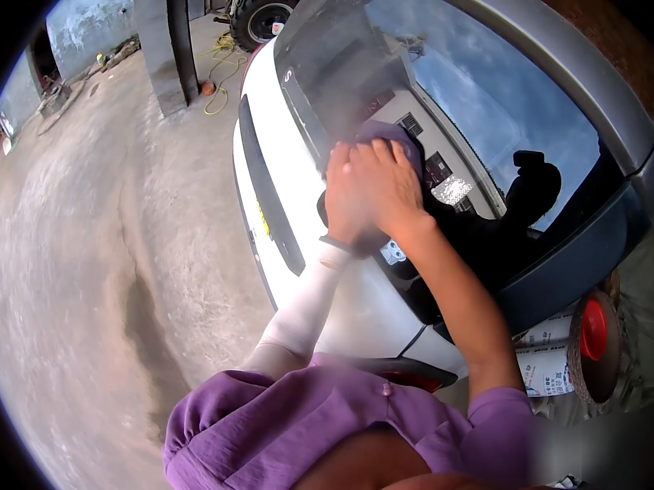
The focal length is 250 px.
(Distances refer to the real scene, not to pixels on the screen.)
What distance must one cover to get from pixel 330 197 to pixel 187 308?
138.1cm

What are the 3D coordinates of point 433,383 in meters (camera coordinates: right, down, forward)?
(0.220, 0.299, 0.439)

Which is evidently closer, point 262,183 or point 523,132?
point 262,183

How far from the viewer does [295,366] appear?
338 millimetres

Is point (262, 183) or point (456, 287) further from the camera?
point (262, 183)

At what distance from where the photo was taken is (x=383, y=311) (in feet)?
1.479

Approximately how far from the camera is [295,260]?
51.6 centimetres

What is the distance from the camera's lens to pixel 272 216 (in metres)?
0.552

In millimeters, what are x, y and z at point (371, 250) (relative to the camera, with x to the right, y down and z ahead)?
(75, 9, 420)

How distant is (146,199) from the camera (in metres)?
1.526

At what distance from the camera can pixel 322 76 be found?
679 millimetres

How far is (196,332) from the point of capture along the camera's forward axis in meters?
1.293

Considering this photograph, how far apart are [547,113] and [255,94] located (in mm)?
1156

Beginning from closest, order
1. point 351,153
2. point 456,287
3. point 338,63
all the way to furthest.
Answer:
point 456,287, point 351,153, point 338,63

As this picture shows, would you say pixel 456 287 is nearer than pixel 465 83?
Yes

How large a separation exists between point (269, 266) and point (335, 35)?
879 millimetres

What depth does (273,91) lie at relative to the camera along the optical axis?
557mm

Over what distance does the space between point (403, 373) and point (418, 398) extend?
0.206m

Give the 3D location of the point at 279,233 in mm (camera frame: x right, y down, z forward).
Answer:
(-104, -24, 544)

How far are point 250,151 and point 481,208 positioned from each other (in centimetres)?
128.3

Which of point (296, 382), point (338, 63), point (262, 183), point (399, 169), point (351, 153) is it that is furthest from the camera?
point (338, 63)

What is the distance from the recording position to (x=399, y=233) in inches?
12.13

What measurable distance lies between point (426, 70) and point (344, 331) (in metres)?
1.029
